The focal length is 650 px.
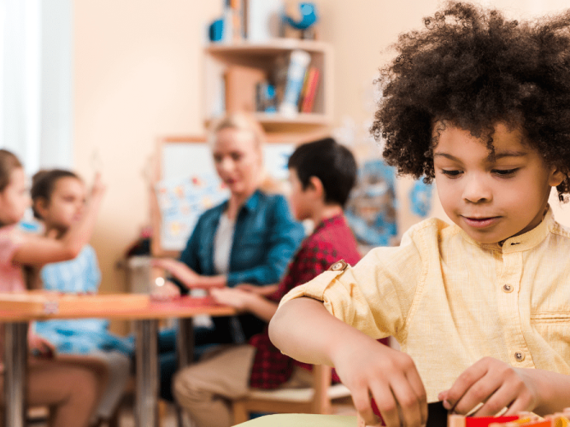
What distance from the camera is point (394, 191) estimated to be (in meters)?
3.44

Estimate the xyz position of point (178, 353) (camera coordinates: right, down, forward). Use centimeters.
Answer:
(-39, 51, 238)

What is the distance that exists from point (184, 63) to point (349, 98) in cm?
111

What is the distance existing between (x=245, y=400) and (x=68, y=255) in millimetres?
819

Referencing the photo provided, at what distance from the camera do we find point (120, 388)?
255 cm

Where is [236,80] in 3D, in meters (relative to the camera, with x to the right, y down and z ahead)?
(-0.27, -0.74, 3.67)

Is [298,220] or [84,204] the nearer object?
[298,220]

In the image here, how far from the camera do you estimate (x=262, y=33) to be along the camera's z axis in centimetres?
379

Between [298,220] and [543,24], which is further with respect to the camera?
[298,220]

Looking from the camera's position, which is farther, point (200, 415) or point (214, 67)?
point (214, 67)

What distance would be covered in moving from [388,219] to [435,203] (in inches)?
15.2

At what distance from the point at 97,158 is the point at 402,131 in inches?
135

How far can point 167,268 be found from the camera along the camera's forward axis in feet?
7.45

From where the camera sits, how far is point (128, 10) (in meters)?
4.08

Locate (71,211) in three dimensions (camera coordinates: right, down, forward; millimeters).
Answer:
(-926, -9, 2853)

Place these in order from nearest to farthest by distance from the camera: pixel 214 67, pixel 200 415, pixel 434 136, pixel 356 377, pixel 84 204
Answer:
1. pixel 356 377
2. pixel 434 136
3. pixel 200 415
4. pixel 84 204
5. pixel 214 67

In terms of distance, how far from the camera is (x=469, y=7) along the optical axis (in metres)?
0.76

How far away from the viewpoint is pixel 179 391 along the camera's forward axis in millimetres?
2021

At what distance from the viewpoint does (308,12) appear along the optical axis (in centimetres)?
383

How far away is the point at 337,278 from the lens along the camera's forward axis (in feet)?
2.27

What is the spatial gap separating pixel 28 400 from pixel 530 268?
1798 mm

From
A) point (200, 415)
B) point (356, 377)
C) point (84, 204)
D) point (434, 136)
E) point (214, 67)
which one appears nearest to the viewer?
point (356, 377)

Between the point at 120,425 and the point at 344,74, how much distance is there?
234 cm
